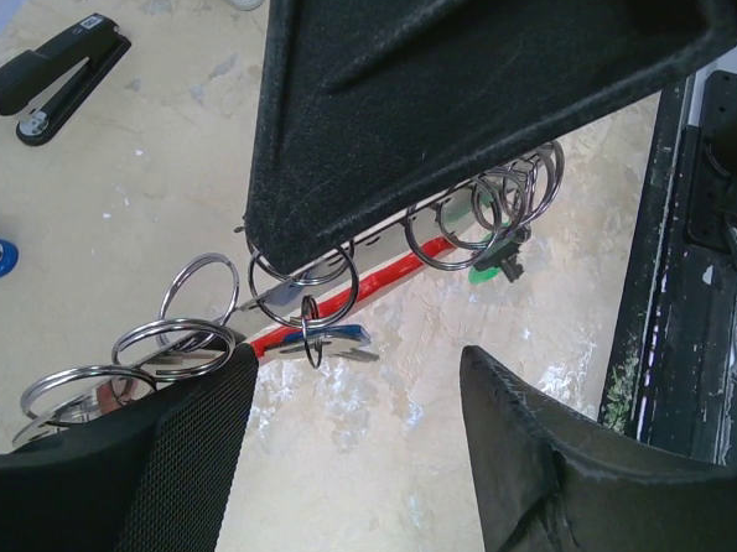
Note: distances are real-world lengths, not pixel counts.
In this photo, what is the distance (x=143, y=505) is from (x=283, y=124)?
0.07 meters

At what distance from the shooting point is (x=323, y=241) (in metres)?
0.09

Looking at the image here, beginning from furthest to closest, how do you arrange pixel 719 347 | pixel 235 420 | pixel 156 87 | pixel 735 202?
1. pixel 156 87
2. pixel 735 202
3. pixel 719 347
4. pixel 235 420

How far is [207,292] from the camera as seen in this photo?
43.0cm

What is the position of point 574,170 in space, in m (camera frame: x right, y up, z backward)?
(0.199, 0.102, -0.457)

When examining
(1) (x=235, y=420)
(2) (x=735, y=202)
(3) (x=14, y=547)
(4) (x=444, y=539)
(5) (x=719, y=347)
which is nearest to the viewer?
(3) (x=14, y=547)

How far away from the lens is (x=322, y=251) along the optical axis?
0.09 metres

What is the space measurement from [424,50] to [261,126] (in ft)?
0.10

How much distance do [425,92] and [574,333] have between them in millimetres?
376

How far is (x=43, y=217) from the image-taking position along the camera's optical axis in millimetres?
464

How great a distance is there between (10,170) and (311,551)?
457 mm

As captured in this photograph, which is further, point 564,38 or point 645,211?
point 645,211

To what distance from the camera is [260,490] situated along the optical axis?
0.37m

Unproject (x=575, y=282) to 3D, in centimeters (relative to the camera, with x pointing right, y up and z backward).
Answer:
(18.3, -0.6, -41.9)

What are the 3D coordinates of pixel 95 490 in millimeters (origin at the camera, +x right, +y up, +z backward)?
(-36, -29, -65)

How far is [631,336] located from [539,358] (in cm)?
8.3

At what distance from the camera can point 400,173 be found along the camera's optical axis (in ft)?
0.27

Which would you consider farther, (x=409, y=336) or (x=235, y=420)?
(x=409, y=336)

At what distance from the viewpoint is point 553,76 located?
2.83 inches

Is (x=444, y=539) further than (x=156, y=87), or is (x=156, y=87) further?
(x=156, y=87)

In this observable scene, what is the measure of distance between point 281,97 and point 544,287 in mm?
381

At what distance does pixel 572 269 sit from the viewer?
1.389 ft

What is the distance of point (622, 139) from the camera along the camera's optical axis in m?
0.47
